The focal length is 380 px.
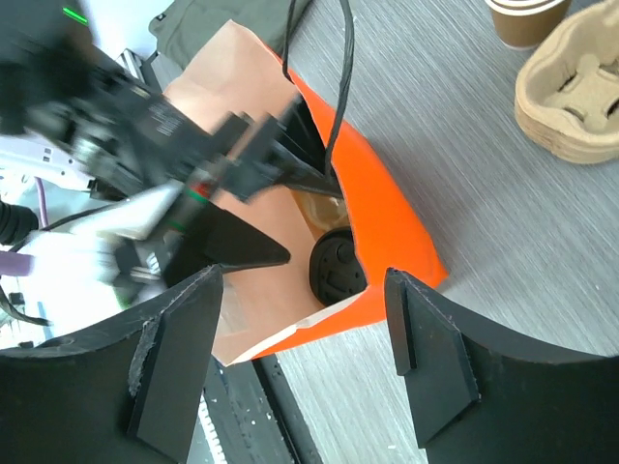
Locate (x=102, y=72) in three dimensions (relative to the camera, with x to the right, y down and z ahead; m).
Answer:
(-0.102, -0.078, 0.183)

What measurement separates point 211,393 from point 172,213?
47.0 cm

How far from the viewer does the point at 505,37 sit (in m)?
0.405

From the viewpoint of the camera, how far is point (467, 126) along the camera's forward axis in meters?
0.439

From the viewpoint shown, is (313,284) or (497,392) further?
(313,284)

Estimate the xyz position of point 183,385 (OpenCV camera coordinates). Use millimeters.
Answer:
(-36, 44, 107)

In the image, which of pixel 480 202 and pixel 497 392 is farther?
pixel 480 202

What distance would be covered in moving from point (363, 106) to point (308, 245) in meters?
0.201

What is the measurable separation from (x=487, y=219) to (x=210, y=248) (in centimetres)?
30.9

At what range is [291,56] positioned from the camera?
0.564 m

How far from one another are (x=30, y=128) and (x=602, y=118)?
42.3 centimetres

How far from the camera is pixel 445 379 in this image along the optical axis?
3.53 inches

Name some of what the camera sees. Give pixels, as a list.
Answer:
- bag [387, 208]

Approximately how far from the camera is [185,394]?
10.9 centimetres

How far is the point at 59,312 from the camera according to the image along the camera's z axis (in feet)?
0.497

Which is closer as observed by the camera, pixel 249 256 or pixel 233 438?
pixel 249 256

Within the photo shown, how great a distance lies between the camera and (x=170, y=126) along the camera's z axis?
0.202 m

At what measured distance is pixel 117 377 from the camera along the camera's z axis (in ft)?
0.233
